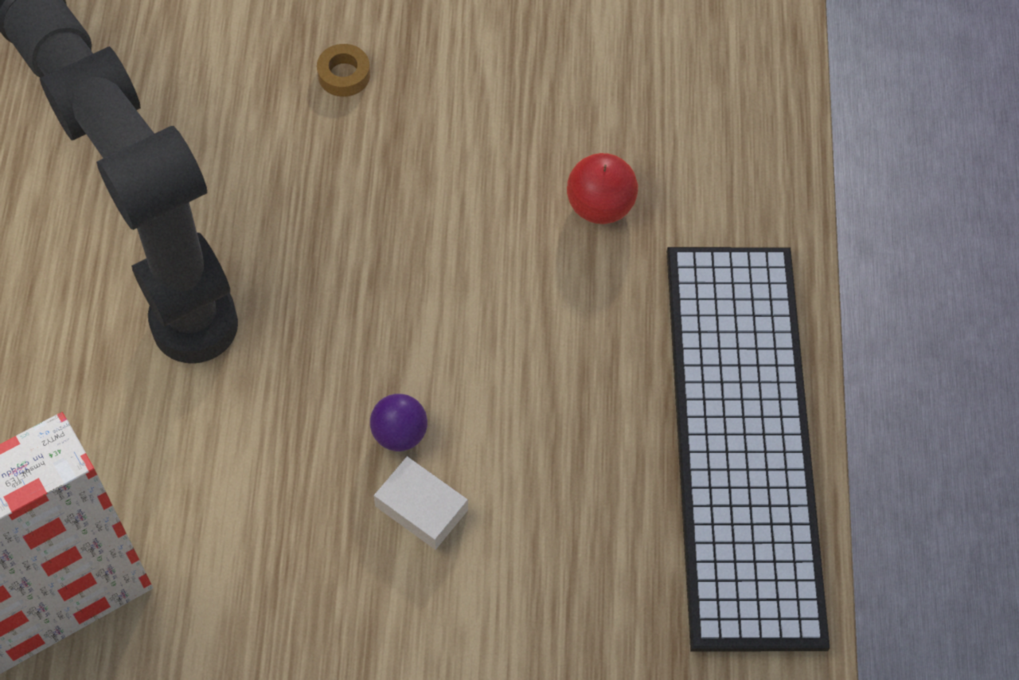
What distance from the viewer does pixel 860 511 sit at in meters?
2.59

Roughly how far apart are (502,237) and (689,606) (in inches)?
17.56

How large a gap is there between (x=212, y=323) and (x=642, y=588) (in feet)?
1.64

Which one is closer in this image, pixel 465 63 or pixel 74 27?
pixel 74 27

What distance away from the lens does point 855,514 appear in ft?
8.49

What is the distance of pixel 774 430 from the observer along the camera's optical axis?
1.70 m

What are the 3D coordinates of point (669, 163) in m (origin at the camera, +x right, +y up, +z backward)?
(0.173, 0.191, -1.863)

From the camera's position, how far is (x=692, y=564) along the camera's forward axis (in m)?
1.64

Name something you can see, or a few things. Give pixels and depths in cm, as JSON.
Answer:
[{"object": "ball", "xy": [398, 422], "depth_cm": 165.6}, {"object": "block", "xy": [421, 502], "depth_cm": 164.6}]

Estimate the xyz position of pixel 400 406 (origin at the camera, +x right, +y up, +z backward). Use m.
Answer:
(-0.105, -0.064, -1.661)

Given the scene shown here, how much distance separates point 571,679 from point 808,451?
12.93 inches

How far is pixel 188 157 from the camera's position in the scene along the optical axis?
1474mm

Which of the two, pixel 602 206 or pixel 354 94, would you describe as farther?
pixel 354 94

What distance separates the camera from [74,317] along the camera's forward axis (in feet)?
5.78

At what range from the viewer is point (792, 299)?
5.818ft

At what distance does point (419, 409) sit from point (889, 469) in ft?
3.84

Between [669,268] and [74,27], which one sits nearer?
[74,27]

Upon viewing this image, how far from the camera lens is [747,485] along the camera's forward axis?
1678 millimetres
